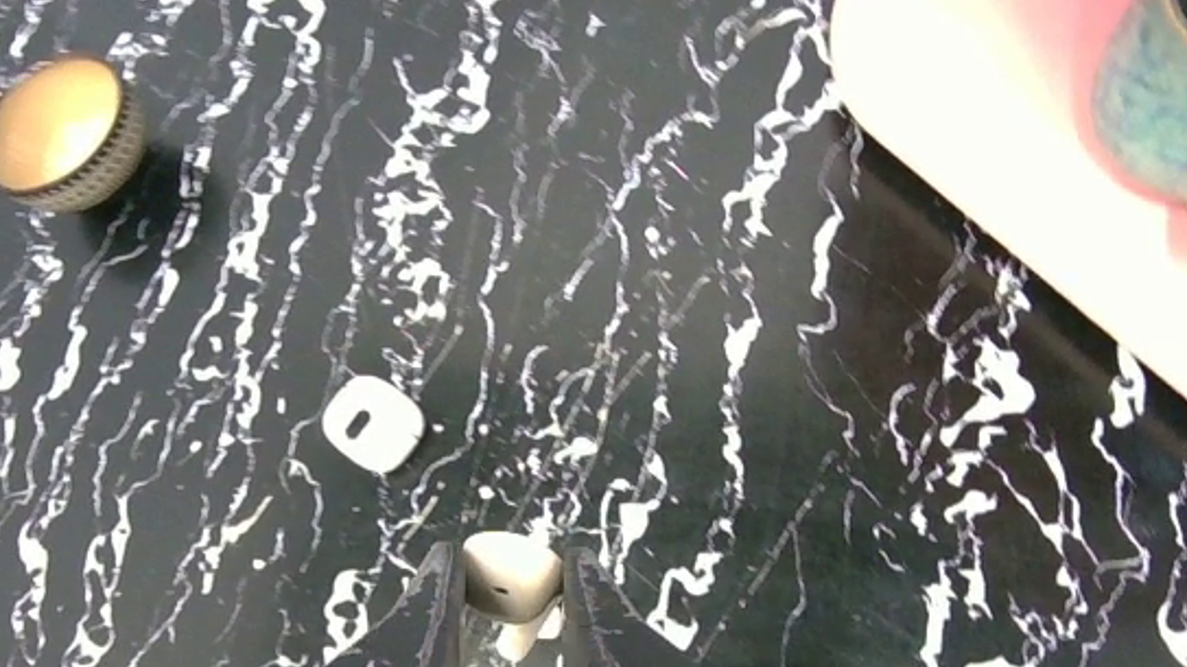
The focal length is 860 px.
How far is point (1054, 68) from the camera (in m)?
0.421
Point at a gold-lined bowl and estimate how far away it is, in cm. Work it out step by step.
Location: (64, 141)
Opposite edges: (1, 185), (129, 91)
Size in pixels = √((129 - 1)² + (185 - 91)²) = 159 px
Real size ≈ 10.7 cm
Distance from the camera = focal length × real size / size in pixels = 860 × 10.7 / 159 = 57.9 cm
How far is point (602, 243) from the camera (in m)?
0.488
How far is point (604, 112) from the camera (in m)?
0.518
